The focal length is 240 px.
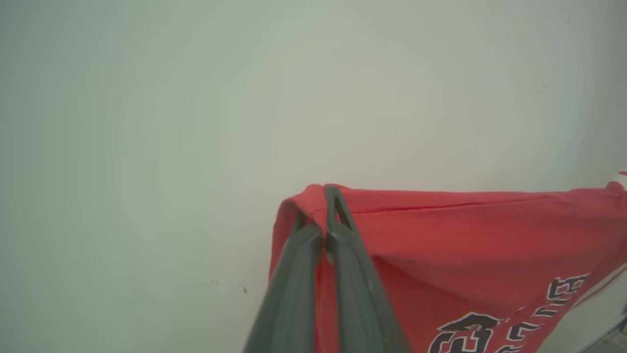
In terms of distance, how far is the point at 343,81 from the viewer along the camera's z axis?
255 mm

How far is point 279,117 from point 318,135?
0.045 metres

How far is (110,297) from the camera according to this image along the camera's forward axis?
0.660ft

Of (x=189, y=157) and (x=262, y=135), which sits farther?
(x=262, y=135)

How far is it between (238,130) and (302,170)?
76 mm

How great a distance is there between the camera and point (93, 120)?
0.588ft

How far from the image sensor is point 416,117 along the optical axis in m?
0.298

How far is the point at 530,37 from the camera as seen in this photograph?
37.8cm

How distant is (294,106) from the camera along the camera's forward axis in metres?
0.240

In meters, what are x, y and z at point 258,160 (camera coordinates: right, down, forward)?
(-0.055, -0.025, 0.233)

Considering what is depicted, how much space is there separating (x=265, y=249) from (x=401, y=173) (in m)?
0.192

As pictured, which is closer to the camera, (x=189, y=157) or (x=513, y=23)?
(x=189, y=157)

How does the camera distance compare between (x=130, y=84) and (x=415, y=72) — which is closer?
(x=130, y=84)

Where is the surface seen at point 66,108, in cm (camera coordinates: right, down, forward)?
(-19.1, -5.9, 17.1)

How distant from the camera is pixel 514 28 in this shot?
355mm

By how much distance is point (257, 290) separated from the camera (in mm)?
256

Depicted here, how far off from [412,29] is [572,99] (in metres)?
0.462
